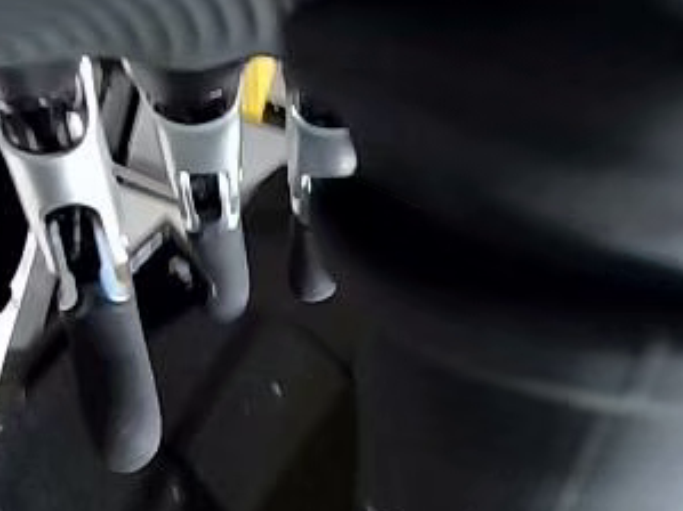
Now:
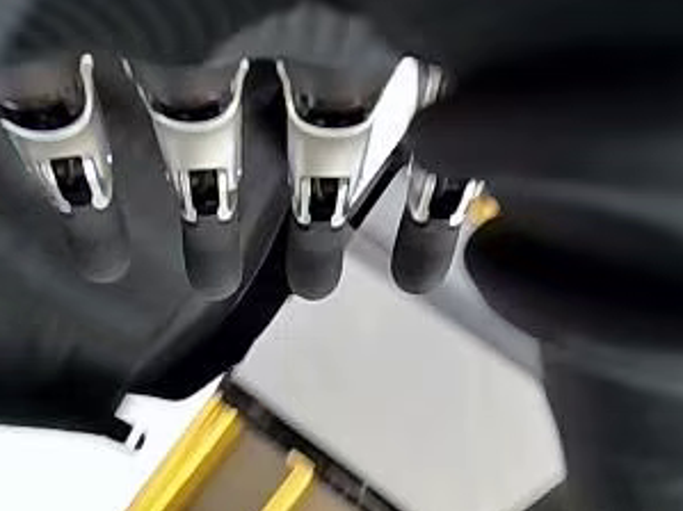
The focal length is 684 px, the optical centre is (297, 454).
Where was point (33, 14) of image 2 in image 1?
on the gripper
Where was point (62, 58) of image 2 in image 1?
on the gripper
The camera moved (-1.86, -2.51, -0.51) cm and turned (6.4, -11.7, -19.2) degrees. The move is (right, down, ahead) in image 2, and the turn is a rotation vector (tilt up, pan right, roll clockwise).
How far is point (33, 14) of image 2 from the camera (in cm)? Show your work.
In image 1: it moves with the camera, so can't triangulate
Depth ≈ 7.1 cm
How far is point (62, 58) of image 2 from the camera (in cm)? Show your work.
In image 1: it moves with the camera, so can't triangulate
Depth ≈ 8.1 cm
